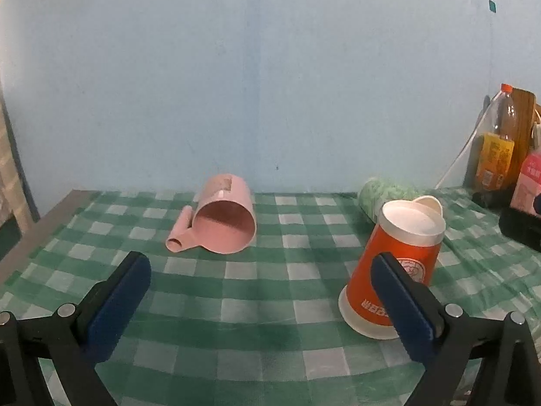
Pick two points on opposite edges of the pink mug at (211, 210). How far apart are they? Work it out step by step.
Physical size ≈ 9.8 cm
Edge pixels: (210, 251), (212, 177)
Size in pixels = √((212 − 210)² + (251 − 177)²) = 74 px
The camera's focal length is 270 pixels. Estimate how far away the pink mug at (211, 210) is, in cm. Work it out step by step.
Depth = focal length × physical size ÷ size in pixels = 270 × 9.8 ÷ 74 = 35.8 cm
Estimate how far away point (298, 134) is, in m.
0.45
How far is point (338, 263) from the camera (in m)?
0.30
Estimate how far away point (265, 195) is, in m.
0.47
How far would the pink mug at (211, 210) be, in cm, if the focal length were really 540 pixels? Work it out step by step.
Depth = focal length × physical size ÷ size in pixels = 540 × 9.8 ÷ 74 = 71.5 cm
